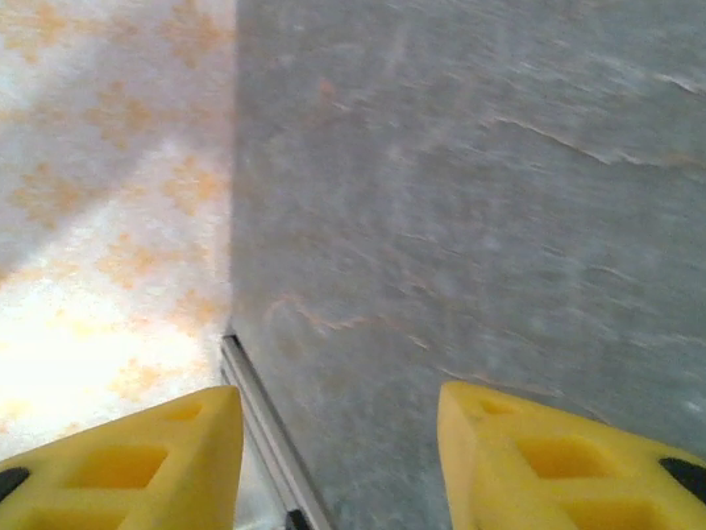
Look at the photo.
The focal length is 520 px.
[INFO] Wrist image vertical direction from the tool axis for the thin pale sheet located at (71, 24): Up.
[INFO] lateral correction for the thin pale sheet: Left.
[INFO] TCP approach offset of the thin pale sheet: 35.9 centimeters.
